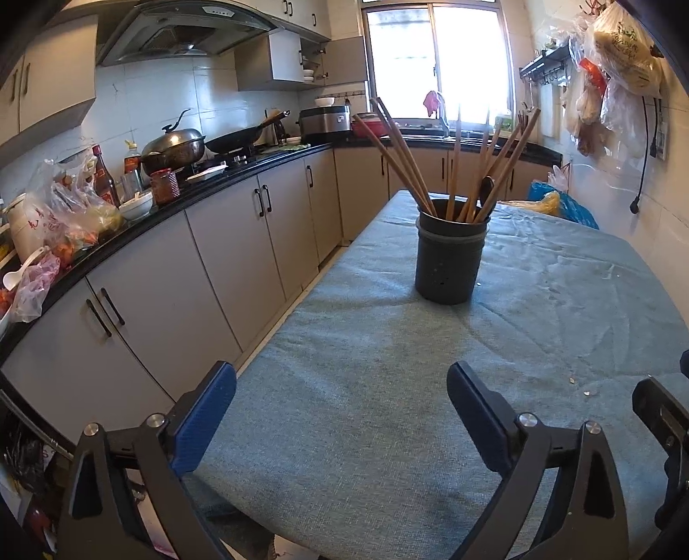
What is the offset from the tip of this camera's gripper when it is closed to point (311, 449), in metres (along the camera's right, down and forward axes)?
(-0.022, 0.083, 0.036)

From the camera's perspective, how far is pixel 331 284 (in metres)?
0.33

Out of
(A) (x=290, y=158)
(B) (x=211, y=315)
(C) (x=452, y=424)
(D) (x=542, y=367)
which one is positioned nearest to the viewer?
(C) (x=452, y=424)

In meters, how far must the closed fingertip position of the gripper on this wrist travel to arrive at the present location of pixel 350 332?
0.13

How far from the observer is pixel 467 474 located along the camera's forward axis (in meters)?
0.14

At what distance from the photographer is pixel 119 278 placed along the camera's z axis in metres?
0.54

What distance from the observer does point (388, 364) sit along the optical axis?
0.745 feet

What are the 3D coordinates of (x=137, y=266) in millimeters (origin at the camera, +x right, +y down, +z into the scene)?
(-593, -65, 593)

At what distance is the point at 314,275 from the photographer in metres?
1.66

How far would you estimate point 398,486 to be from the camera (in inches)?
5.41

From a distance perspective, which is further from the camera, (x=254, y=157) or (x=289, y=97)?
(x=289, y=97)

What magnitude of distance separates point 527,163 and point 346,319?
1517 mm

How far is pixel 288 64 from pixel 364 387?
1897 mm

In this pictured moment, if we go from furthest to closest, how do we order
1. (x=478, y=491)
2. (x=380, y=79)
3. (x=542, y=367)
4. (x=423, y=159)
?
(x=380, y=79), (x=423, y=159), (x=542, y=367), (x=478, y=491)

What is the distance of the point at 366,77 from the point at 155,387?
7.660ft

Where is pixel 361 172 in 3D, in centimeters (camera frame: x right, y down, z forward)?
(12.0, -73.9, 157.9)

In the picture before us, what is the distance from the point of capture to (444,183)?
1.40 metres

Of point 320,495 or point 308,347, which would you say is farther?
point 308,347

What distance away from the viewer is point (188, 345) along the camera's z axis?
82.4cm

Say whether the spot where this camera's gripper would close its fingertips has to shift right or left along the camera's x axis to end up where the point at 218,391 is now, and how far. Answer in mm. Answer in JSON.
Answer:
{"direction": "left", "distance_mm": 50}

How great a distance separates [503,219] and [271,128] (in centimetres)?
167.8

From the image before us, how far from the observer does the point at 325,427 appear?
0.598 feet

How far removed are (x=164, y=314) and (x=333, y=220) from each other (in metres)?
1.28

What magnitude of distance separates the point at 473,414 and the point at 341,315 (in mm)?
208

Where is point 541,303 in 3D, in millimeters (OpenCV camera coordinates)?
(255, 19, 267)

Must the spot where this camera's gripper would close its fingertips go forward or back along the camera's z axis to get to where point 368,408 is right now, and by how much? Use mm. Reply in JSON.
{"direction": "forward", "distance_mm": 63}

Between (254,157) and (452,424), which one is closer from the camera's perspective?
(452,424)
